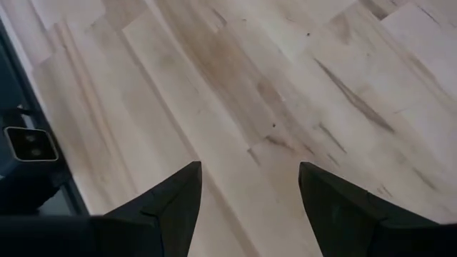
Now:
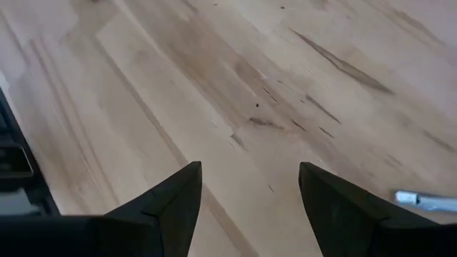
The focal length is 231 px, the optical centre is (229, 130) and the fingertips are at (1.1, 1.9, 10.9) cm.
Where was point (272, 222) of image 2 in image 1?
[276, 229]
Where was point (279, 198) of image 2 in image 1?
[286, 210]
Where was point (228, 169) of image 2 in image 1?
[242, 179]
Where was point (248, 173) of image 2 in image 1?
[259, 185]
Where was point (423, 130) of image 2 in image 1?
[415, 169]
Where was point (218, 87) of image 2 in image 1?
[240, 102]
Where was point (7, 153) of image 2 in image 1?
[36, 139]
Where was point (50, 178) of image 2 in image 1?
[73, 165]
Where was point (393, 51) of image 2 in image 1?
[402, 93]
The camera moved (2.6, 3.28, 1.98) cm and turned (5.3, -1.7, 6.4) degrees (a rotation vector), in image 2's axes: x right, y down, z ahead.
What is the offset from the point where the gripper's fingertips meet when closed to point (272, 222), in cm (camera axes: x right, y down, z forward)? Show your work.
In image 1: (276, 229)
Lens distortion: small
Without the rotation = (276, 229) rotated by (-5.3, 1.7, -6.4) degrees = (298, 250)
Shift in y = 250 - 222 = 28 px
Pixels from centre = 250 - 130 = 120 px
Depth = (focal length * move down - pixels from centre * move ahead) / shift = (231 * 3.28 - 120 * 1.98) / 28 = (757.68 - 237.6) / 28 = 520.08 / 28 = 18.6 cm
Right of the camera = (x - centre x) * depth / focal length = (272 - 229) * 18.6 / 231 = 3.5 cm
Down from the camera = (y - centre y) * depth / focal length = (222 - 130) * 18.6 / 231 = 7.4 cm
Offset = (right, down, depth) - fingertips = (3.5, 7.4, 18.6) - (1.1, 1.9, 10.9) = (2.4, 5.5, 7.7) cm
Between the fingers? no
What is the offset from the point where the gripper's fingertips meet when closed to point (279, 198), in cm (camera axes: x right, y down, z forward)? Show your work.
In image 1: (286, 210)
Lens distortion: small
Without the rotation = (286, 210) rotated by (-5.3, 1.7, -6.4) degrees = (306, 228)
Shift in y = 228 - 198 = 30 px
Pixels from centre = 228 - 130 = 98 px
Depth = (focal length * move down - pixels from centre * move ahead) / shift = (231 * 3.28 - 98 * 1.98) / 30 = (757.68 - 194.04) / 30 = 563.64 / 30 = 18.8 cm
Right of the camera = (x - centre x) * depth / focal length = (279 - 229) * 18.8 / 231 = 4.1 cm
Down from the camera = (y - centre y) * depth / focal length = (198 - 130) * 18.8 / 231 = 5.5 cm
Offset = (right, down, depth) - fingertips = (4.1, 5.5, 18.8) - (1.1, 1.9, 10.9) = (3.0, 3.6, 7.9) cm
Between the fingers? no
